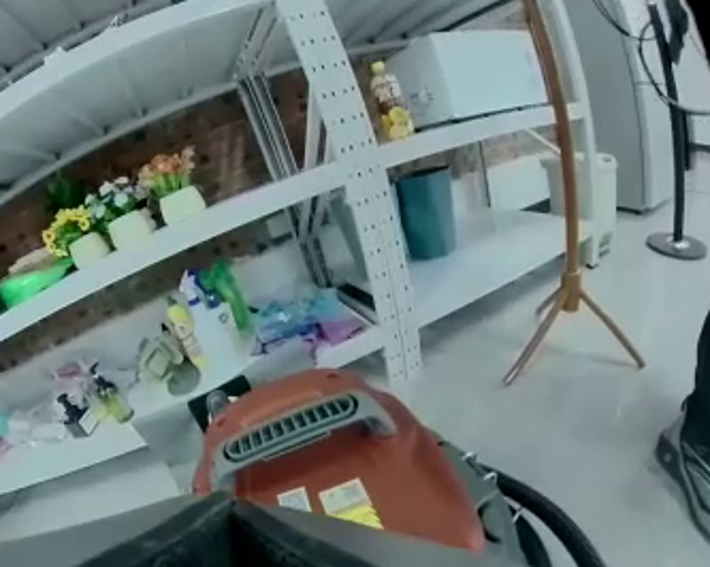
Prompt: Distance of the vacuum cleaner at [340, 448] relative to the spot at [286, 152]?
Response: 117.2 cm

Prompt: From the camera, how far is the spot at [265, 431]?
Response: 21.3 cm

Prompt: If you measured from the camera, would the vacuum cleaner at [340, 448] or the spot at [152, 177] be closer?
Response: The vacuum cleaner at [340, 448]

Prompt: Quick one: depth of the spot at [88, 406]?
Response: 66.6 cm

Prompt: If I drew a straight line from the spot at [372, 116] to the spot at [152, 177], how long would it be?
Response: 99.8 cm

